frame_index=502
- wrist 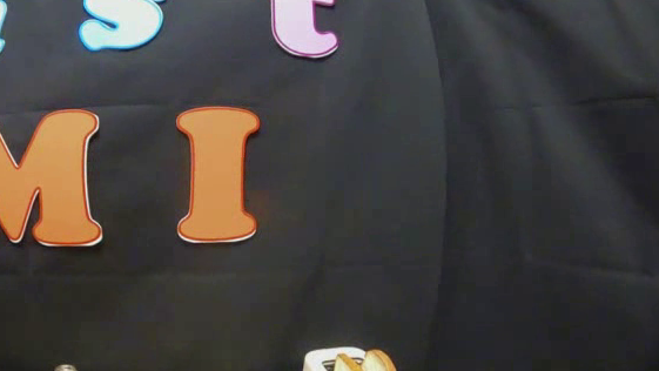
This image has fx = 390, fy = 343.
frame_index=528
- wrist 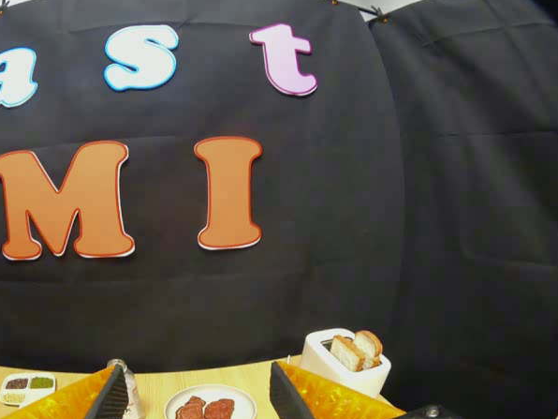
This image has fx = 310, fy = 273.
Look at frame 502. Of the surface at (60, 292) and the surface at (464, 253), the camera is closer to the surface at (60, 292).
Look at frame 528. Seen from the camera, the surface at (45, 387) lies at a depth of 449 mm.
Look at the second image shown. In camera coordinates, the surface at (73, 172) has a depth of 584 mm.
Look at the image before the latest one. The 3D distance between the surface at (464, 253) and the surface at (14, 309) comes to 1058 mm.
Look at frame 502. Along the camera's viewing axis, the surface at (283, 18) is 825 mm out.
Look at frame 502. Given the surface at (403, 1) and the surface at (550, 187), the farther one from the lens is the surface at (403, 1).
